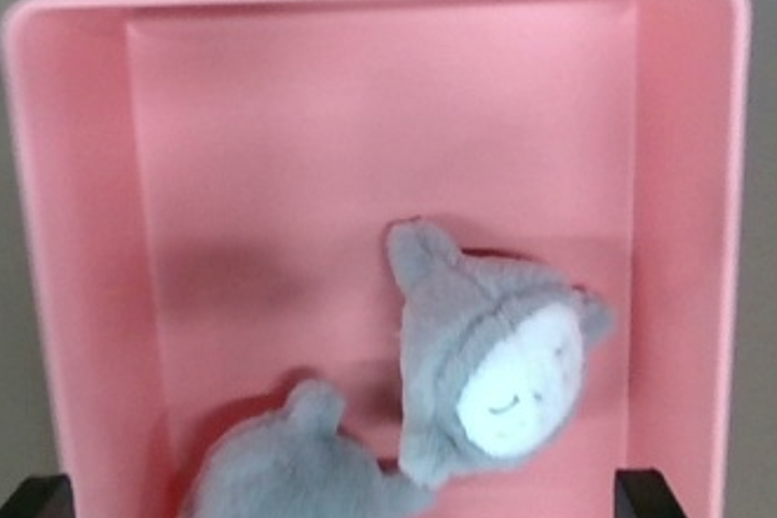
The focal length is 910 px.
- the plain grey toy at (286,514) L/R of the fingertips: Left
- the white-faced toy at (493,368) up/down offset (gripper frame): Down 0.041 m
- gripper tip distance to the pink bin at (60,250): 0.202 m
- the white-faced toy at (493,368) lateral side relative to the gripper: Right
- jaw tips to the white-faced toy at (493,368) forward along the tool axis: 0.176 m
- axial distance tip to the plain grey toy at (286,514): 0.194 m
